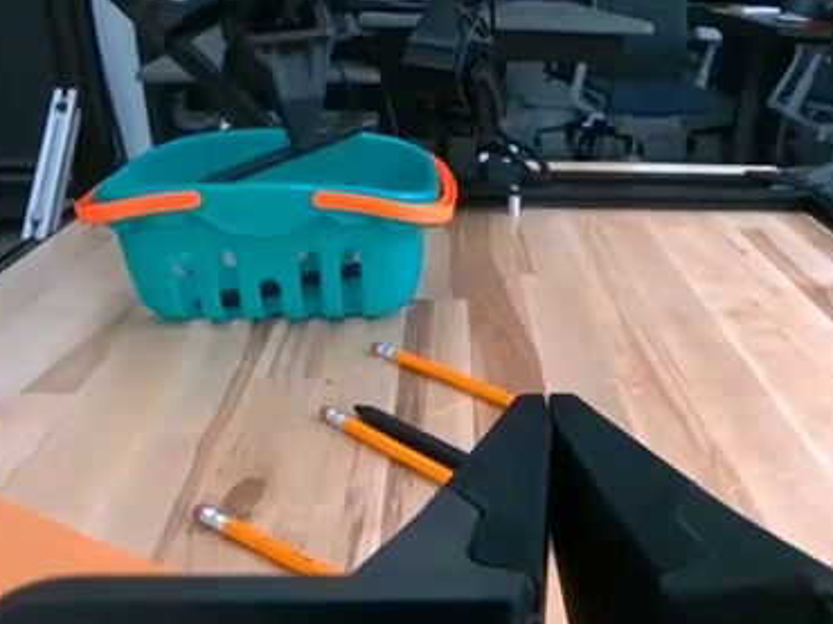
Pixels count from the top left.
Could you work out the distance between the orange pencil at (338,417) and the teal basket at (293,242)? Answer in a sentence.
The orange pencil at (338,417) and the teal basket at (293,242) sit about 12.4 centimeters from each other.
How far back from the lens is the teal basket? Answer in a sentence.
In this image, the depth of the teal basket is roughly 45.9 centimeters.
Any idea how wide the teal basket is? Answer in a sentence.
The teal basket measures 20.6 centimeters across.
